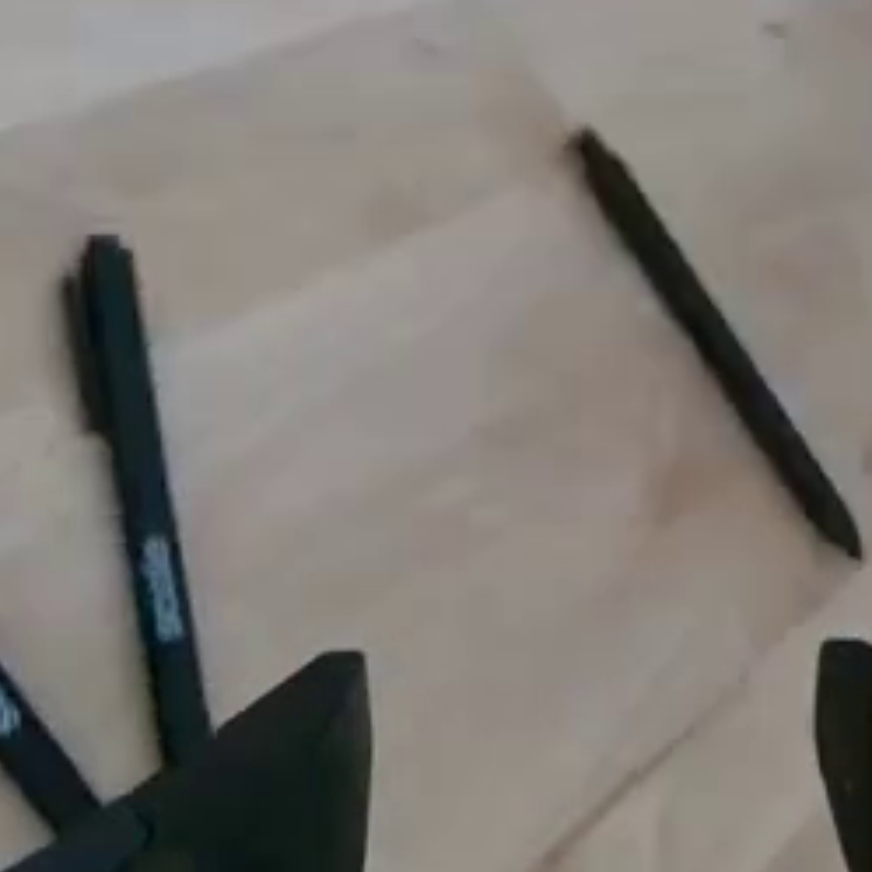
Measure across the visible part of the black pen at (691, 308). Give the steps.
Actual span ≈ 14.3 cm
Endpoints: (576, 133), (855, 557)
Span in pixels = √((855 − 576)² + (557 − 133)²) = 508 px
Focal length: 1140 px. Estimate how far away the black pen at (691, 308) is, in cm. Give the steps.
Distance from the camera = focal length × actual span ÷ span in pixels = 1140 × 14.3 ÷ 508 = 32.1 cm
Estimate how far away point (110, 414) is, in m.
0.21
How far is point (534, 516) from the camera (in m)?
0.27
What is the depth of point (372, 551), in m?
0.24
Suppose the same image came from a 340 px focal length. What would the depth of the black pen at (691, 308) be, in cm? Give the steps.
Distance from the camera = focal length × actual span ÷ span in pixels = 340 × 14.3 ÷ 508 = 9.6 cm
